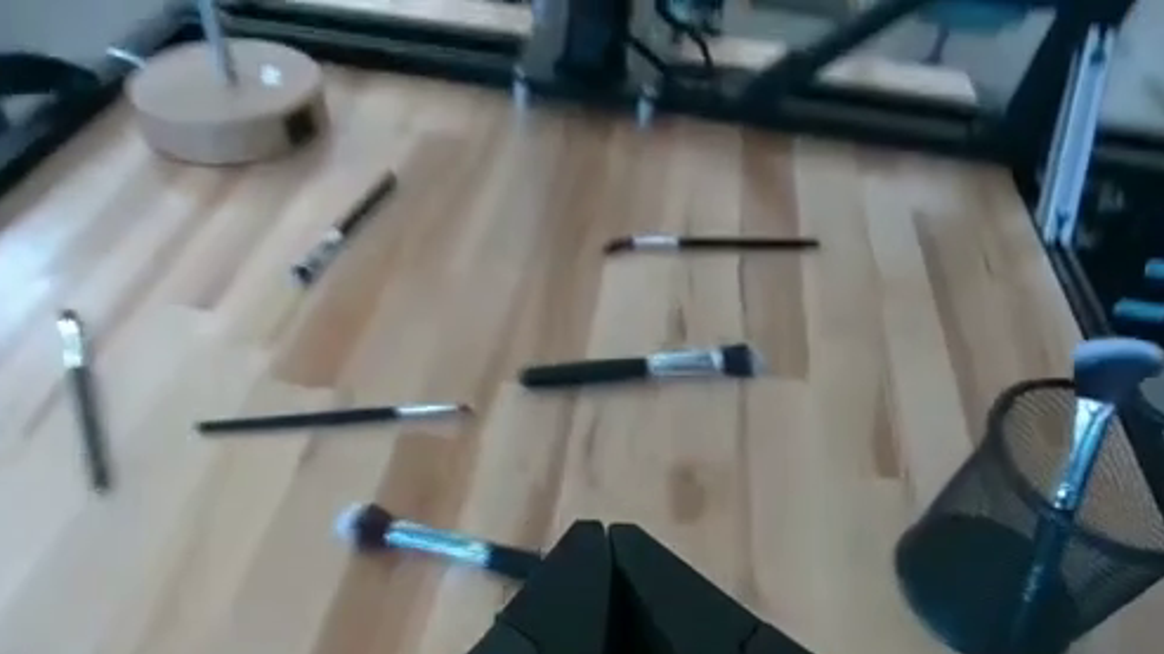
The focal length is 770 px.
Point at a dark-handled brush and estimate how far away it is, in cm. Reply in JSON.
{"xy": [674, 244], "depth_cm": 52.7}
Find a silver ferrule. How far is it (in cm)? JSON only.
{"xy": [433, 541], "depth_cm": 35.3}
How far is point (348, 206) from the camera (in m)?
0.532
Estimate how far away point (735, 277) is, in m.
0.509
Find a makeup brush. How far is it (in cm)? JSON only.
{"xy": [733, 362], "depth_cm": 44.5}
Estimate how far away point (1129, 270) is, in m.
0.662
